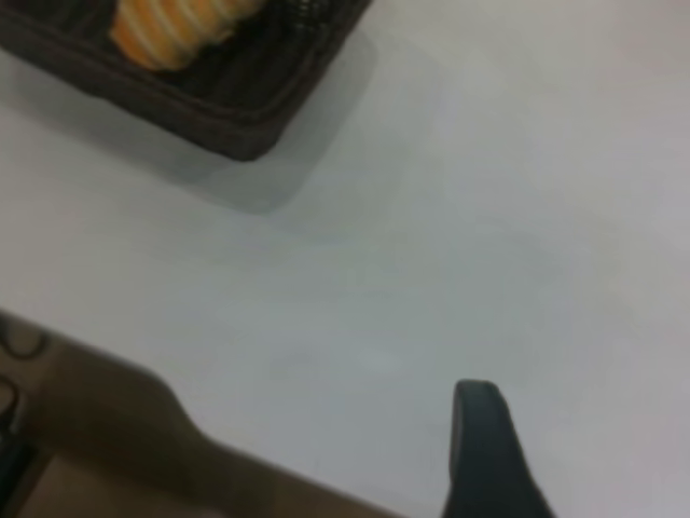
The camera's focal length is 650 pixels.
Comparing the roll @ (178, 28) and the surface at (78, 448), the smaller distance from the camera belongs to the roll @ (178, 28).
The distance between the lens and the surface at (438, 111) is 519 mm.
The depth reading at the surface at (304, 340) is 433 mm.
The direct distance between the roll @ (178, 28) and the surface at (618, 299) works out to 363 mm.
